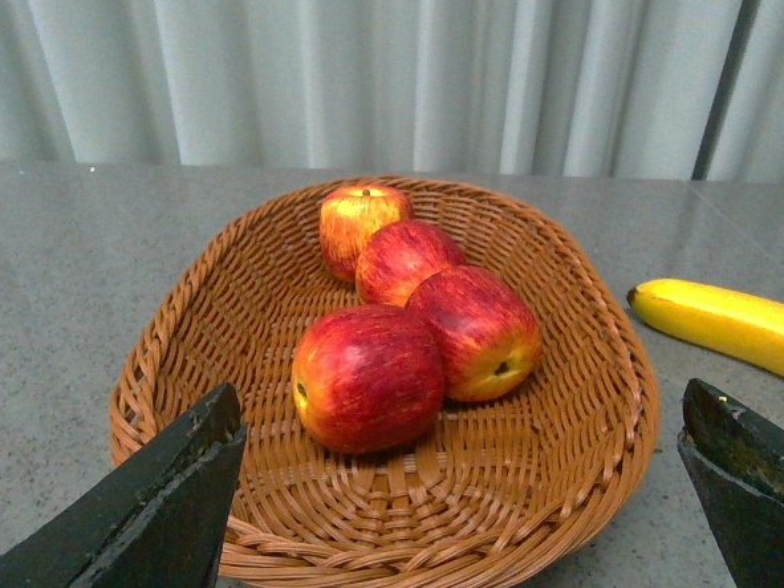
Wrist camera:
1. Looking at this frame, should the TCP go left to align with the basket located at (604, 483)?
no
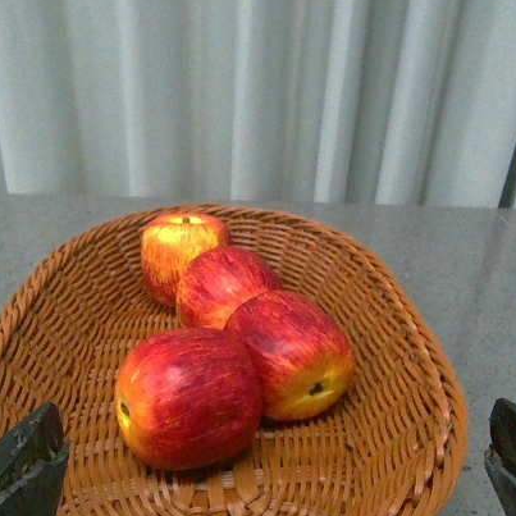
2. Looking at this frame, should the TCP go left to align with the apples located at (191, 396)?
yes
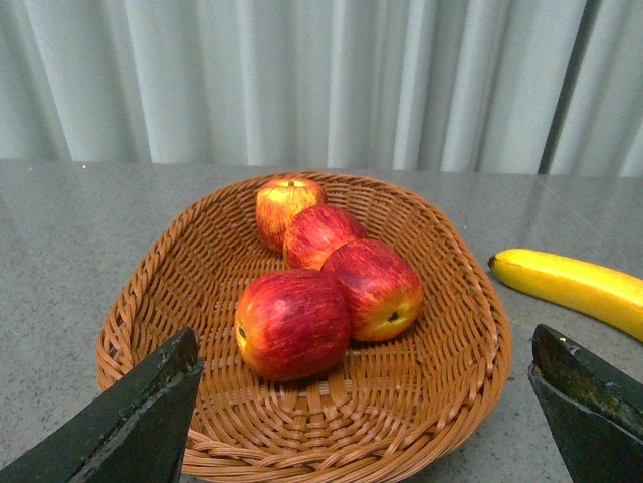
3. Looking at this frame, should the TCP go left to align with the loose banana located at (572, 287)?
no
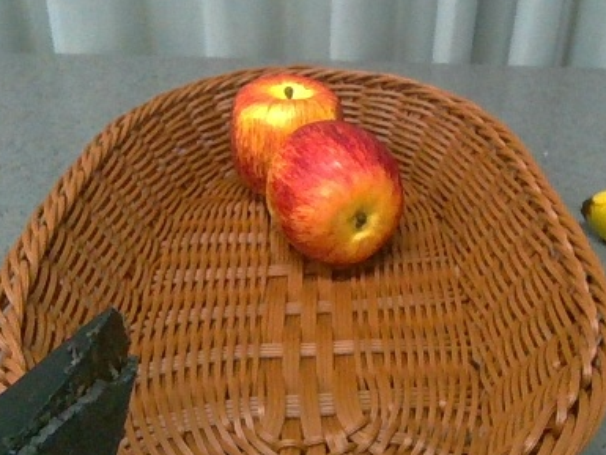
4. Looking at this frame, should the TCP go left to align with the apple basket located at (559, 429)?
no
